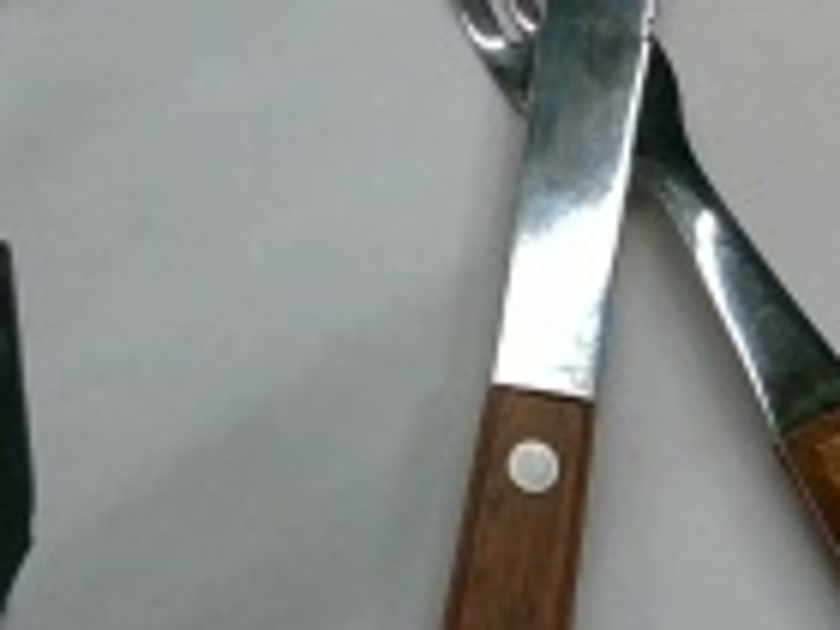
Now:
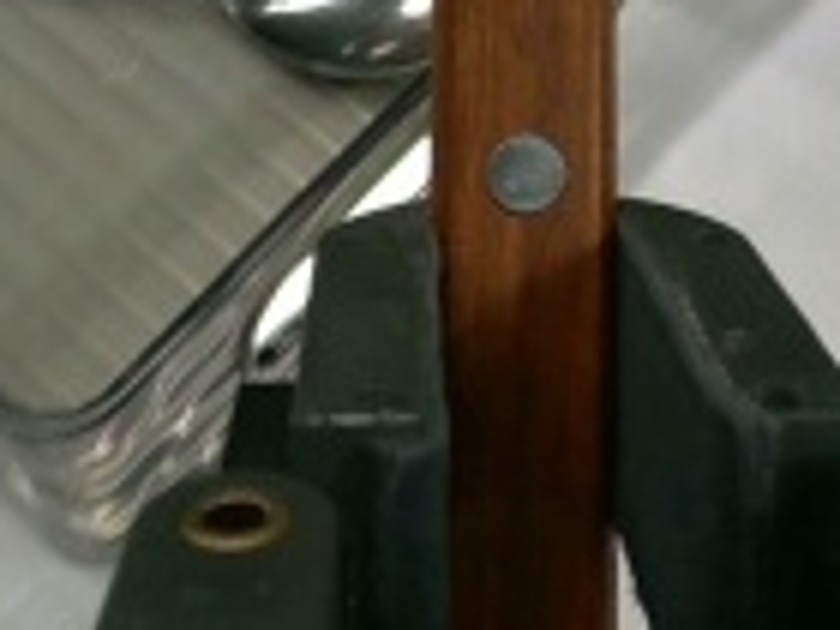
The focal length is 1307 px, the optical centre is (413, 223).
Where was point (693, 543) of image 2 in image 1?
on the gripper
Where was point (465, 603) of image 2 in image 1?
on the gripper
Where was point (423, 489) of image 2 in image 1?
on the gripper
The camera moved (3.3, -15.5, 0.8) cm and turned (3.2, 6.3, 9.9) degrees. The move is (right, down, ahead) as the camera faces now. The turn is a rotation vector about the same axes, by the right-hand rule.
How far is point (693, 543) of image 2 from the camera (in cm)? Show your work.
Same point in image 1: it moves with the camera, so can't triangulate
Depth by eye ≈ 7.5 cm
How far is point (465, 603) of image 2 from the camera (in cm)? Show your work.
Same point in image 1: it moves with the camera, so can't triangulate
Depth by eye ≈ 8.9 cm
